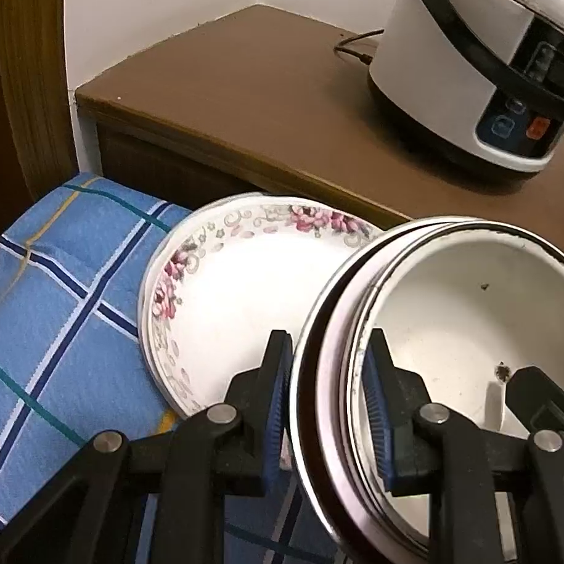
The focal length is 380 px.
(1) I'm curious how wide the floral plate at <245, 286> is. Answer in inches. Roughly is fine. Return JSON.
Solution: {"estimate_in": 4}
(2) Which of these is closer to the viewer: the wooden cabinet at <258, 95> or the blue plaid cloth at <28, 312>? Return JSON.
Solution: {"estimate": "blue plaid cloth"}
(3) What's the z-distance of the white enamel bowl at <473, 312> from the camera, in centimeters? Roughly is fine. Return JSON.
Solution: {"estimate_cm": 14}
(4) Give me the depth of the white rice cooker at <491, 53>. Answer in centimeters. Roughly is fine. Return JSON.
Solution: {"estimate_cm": 23}
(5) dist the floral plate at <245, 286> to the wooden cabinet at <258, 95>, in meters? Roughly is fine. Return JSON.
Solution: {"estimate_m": 0.19}
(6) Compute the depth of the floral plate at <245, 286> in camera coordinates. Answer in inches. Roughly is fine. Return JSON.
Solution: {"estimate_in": 9}
